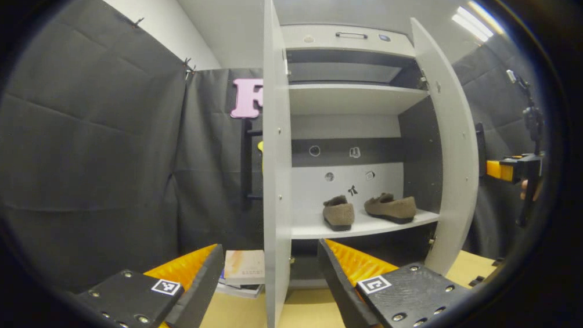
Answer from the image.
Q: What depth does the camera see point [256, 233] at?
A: 1048 millimeters
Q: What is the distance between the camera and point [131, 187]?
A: 643 millimeters
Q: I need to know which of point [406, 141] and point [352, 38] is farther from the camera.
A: point [406, 141]
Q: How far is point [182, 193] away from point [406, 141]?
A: 1245 millimeters
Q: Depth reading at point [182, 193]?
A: 966 millimeters
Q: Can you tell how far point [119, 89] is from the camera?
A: 531 millimeters
